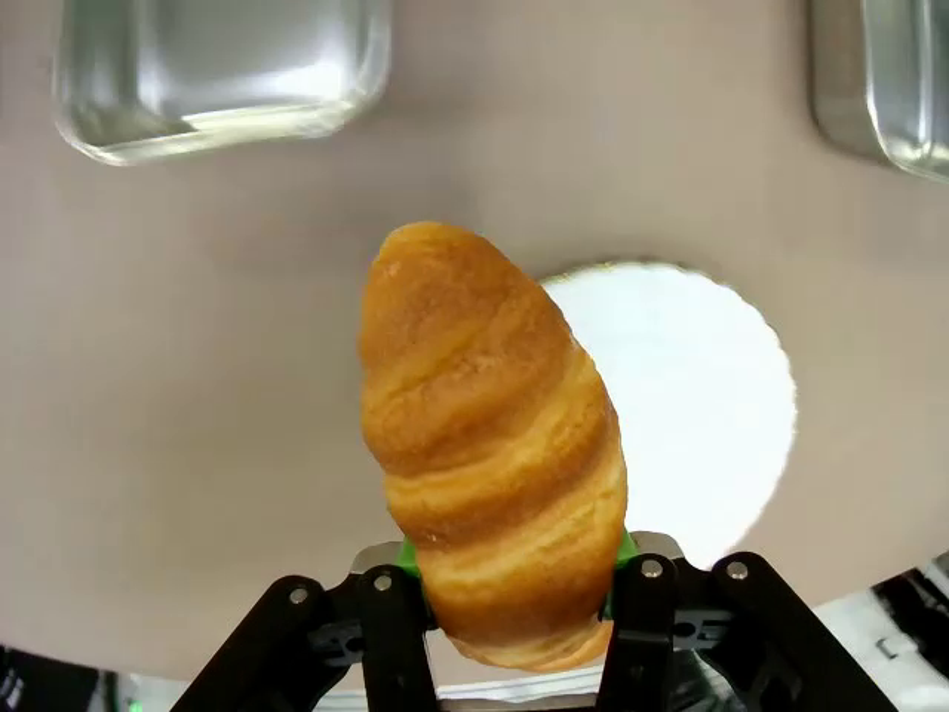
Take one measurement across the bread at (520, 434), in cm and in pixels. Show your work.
Actual size ≈ 5.0 cm
Edge pixels: (384, 484), (610, 402)
Size in pixels = sqrt((610 - 384)^2 + (484 - 402)^2) = 240 px
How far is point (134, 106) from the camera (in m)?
0.182
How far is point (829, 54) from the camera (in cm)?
19.3
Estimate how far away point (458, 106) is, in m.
0.216
